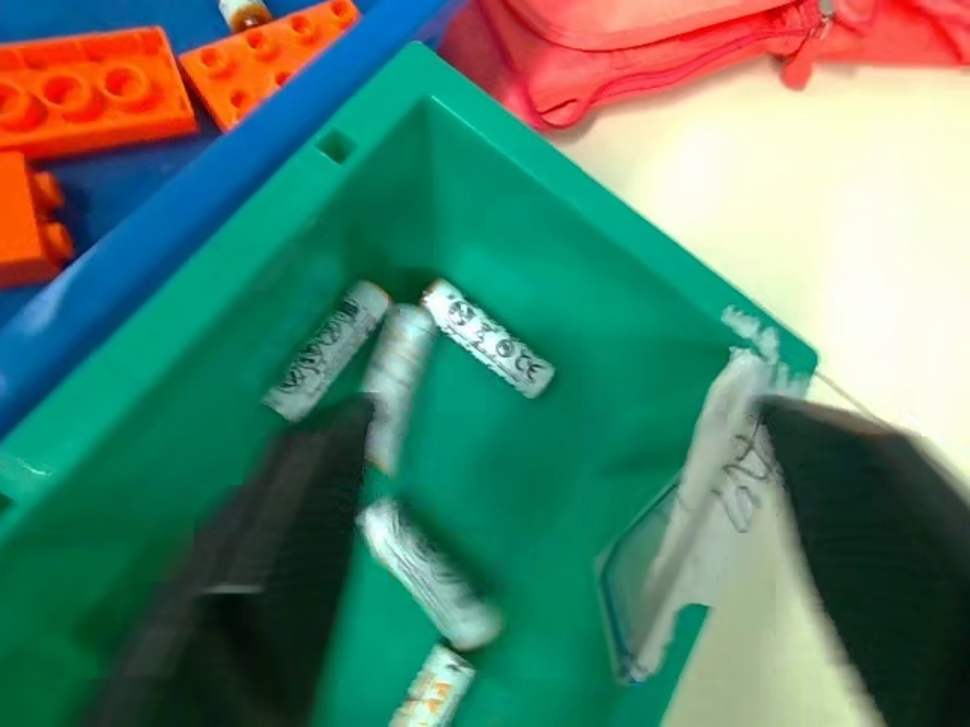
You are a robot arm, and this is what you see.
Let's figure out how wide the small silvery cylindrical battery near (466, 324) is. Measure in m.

0.013 m

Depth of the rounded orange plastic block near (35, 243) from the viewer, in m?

0.153 m

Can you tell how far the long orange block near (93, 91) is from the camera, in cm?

16.9 cm

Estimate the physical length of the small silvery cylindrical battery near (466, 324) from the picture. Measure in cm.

4.9 cm

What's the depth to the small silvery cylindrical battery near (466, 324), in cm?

19.2 cm

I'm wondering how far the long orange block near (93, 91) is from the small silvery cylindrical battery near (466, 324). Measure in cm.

12.7 cm

